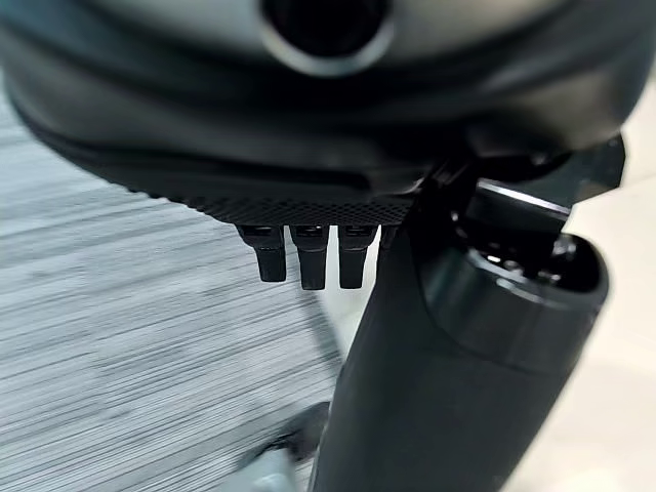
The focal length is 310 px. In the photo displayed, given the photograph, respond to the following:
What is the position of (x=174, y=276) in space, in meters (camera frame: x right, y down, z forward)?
(-0.334, 0.036, 0.618)

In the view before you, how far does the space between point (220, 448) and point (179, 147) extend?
0.625 m

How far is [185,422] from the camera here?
54.9 cm

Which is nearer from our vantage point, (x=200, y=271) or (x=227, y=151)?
(x=227, y=151)

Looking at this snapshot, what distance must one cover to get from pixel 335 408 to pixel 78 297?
688mm

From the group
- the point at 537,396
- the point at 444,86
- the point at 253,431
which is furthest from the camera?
the point at 253,431

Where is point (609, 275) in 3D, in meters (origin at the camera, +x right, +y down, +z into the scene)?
(0.057, 0.004, 0.067)

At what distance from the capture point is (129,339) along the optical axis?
57.2cm

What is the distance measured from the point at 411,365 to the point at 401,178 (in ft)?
0.133

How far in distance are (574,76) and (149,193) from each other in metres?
0.086

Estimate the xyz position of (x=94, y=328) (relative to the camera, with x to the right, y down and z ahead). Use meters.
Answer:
(-0.454, 0.129, 0.569)

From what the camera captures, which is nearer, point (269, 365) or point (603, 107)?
point (603, 107)

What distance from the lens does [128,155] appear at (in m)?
0.063

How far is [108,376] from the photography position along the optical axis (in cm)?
55.1

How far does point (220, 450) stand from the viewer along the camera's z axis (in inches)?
21.33

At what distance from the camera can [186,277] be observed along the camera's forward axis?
2.037ft

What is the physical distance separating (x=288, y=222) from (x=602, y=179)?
0.082 m

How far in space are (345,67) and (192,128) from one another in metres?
0.030

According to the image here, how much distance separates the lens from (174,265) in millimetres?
624

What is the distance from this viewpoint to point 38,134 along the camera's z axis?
0.063m

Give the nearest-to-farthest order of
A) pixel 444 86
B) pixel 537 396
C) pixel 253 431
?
pixel 444 86
pixel 537 396
pixel 253 431

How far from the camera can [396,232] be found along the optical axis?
3.12 inches

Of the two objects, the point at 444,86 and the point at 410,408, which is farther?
the point at 410,408
